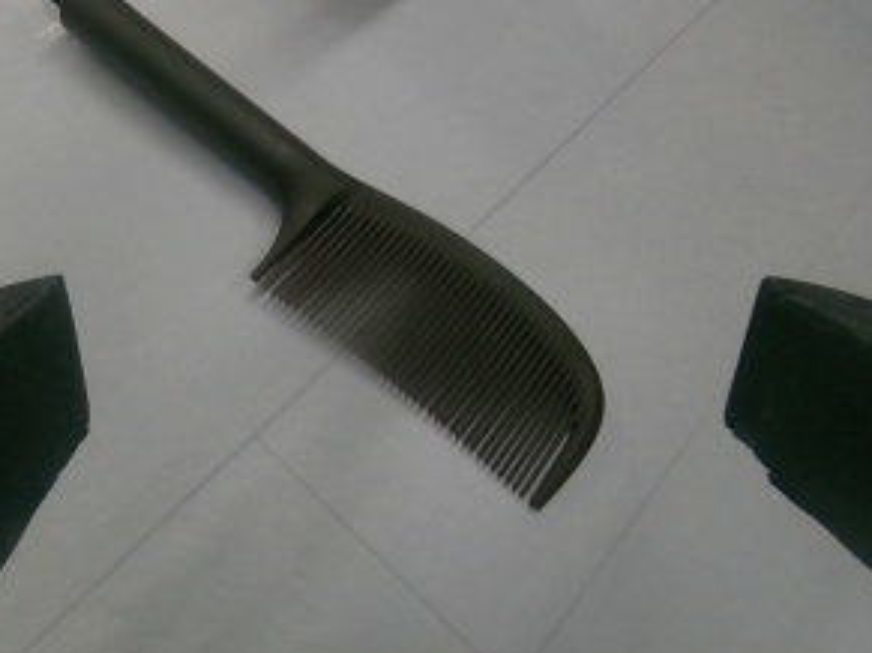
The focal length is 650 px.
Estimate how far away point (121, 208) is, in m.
0.20
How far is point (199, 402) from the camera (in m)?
0.18
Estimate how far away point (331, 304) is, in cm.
19.2
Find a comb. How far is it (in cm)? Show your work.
Position in the image: (376, 277)
Edge pixels: (269, 291), (358, 182)
Apparent size = sqrt((358 - 269)^2 + (291 - 182)^2) = 141 px
Actual size: about 4.3 cm
Distance = focal length * actual size / apparent size = 650 * 4.3 / 141 = 19.8 cm
